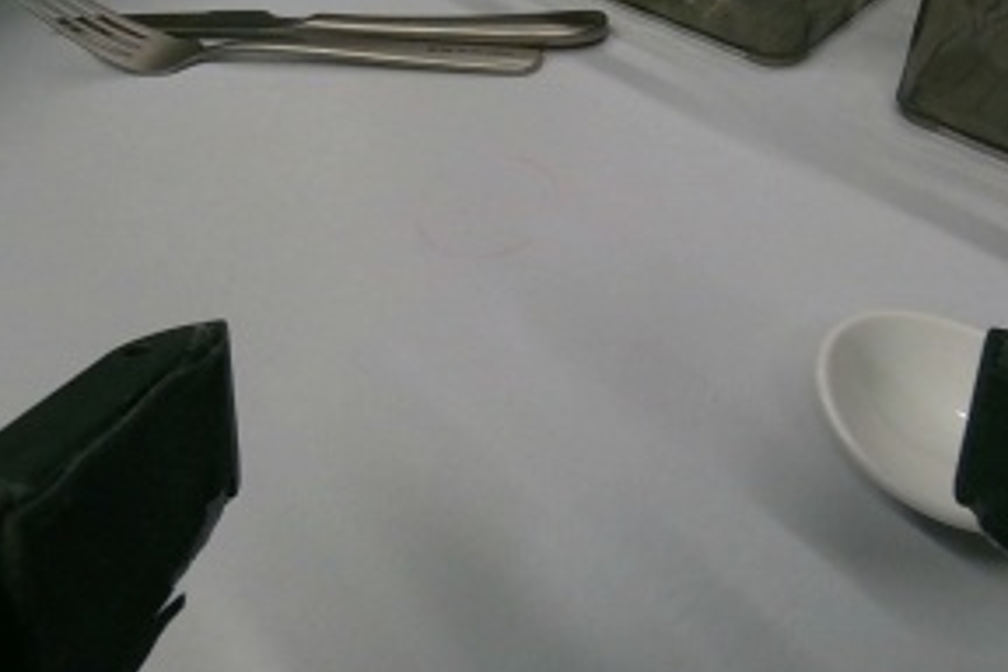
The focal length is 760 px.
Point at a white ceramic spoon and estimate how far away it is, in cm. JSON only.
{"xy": [897, 358], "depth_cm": 14.4}
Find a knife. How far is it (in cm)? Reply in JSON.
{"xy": [561, 29], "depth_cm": 24.4}
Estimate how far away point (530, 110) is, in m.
0.229
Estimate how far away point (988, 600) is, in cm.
12.4
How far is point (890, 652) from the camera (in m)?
0.122
